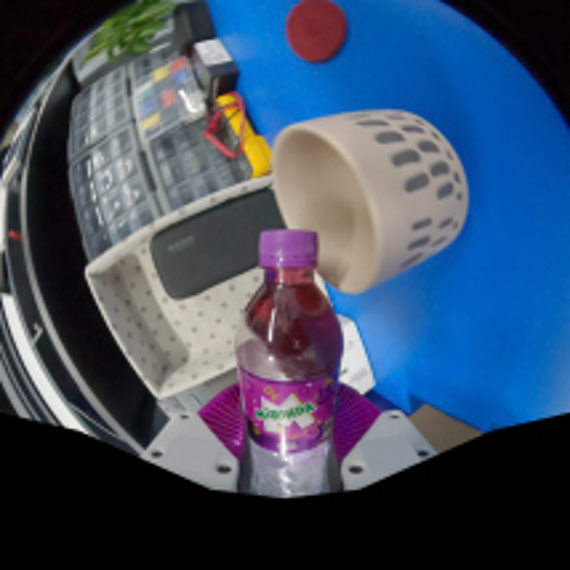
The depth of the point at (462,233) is 4.6 inches.
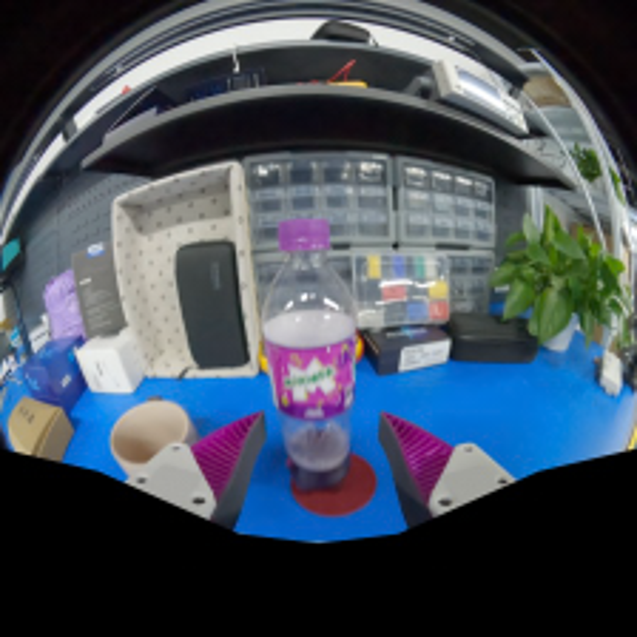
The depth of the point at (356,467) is 8.9 inches.
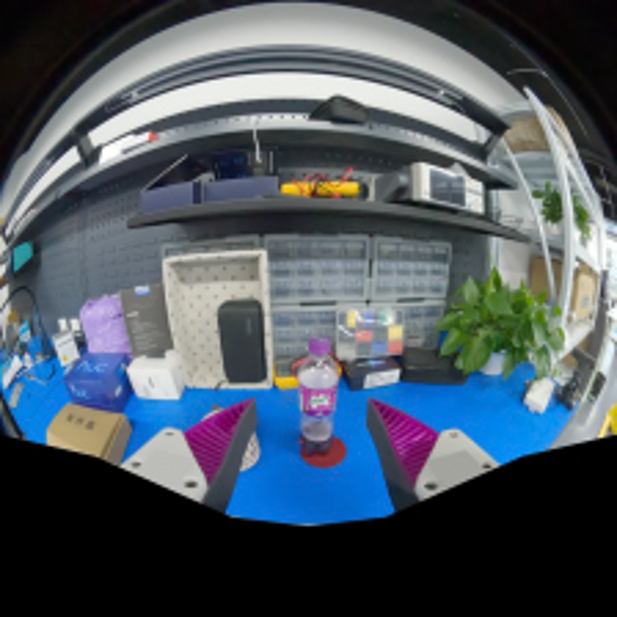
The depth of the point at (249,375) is 23.1 inches.
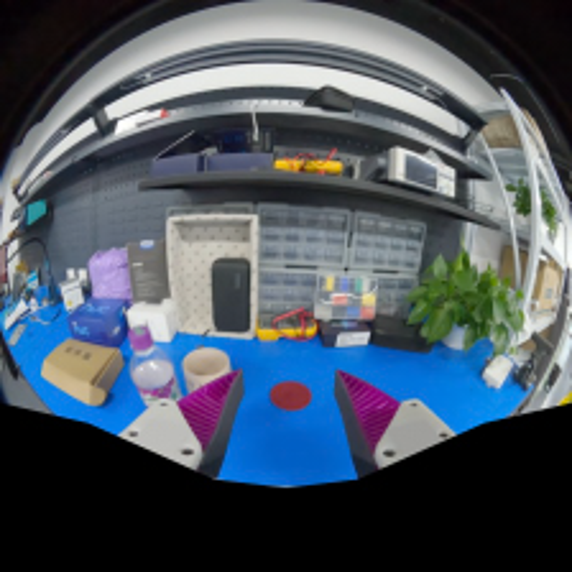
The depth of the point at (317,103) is 17.6 inches.
